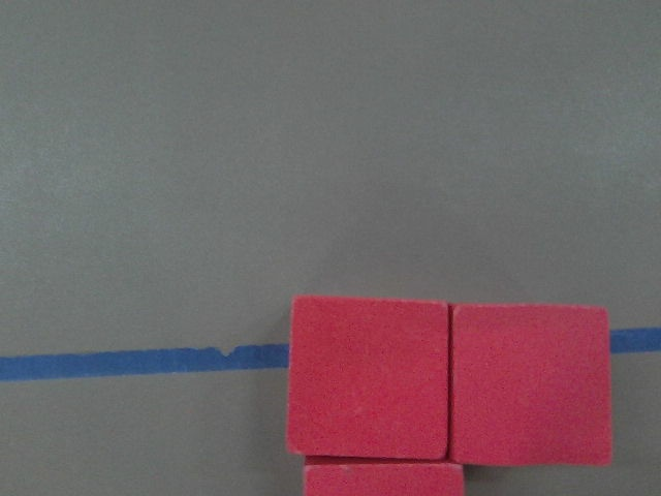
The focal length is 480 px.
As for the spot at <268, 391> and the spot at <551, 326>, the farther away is the spot at <268, 391>.
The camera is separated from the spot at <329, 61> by two hundred twenty millimetres.
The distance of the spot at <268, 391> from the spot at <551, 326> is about one hundred fourteen millimetres.
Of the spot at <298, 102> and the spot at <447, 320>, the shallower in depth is the spot at <447, 320>.
